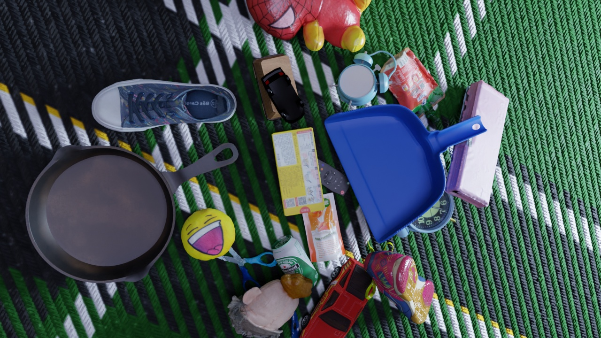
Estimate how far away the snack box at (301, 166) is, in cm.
77.9
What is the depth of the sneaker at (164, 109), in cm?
70.9
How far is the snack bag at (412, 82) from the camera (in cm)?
82.1
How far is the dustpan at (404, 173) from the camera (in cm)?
77.4
